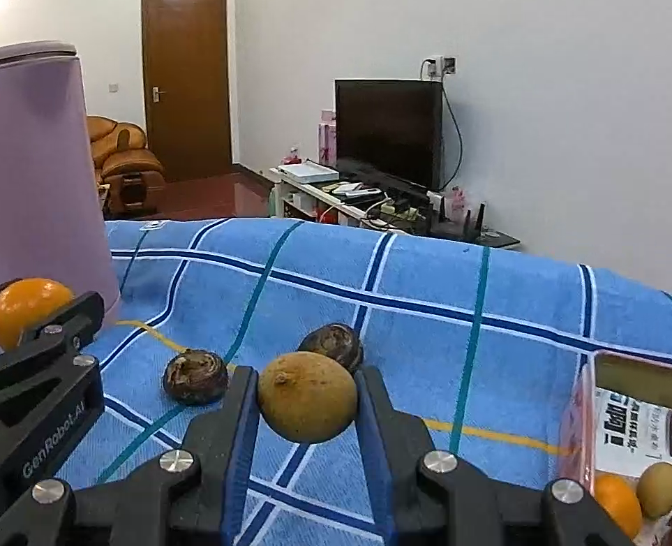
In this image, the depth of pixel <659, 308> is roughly 24.2 cm.
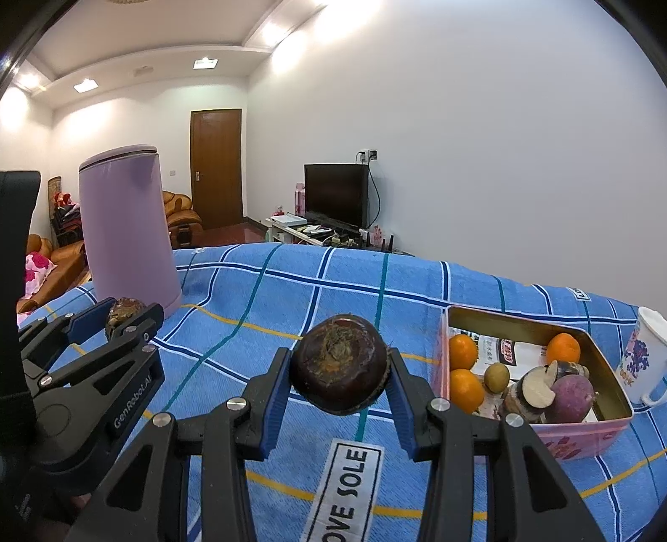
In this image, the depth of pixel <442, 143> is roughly 124.4 cm.
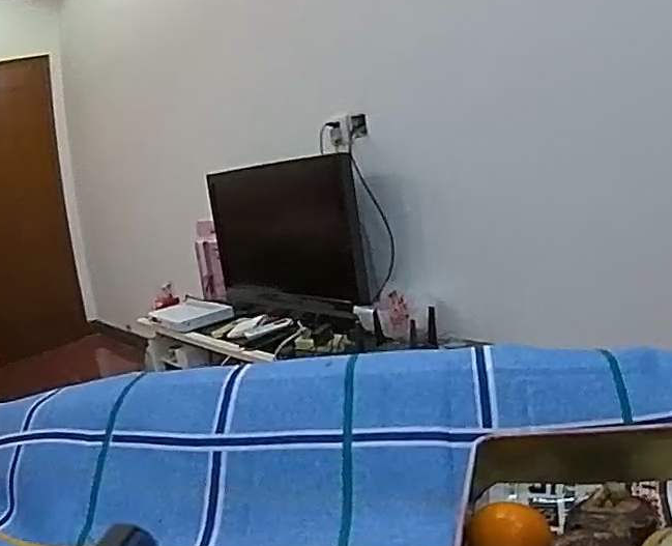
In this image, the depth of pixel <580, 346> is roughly 143.7 cm.
